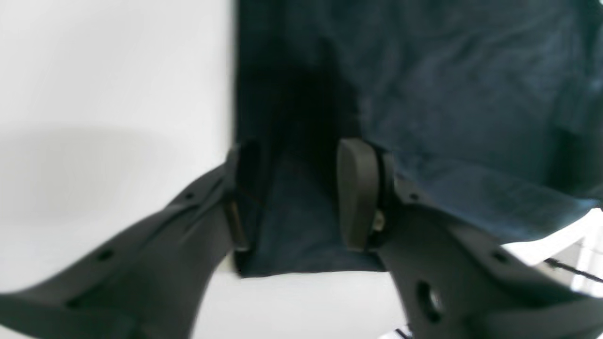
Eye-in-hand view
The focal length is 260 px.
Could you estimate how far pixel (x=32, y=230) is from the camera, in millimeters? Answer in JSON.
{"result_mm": 126}
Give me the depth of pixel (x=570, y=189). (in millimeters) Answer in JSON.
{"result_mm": 315}
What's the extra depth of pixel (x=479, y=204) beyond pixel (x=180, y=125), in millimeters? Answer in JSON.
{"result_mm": 117}
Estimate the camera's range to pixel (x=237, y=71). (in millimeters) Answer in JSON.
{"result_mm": 148}
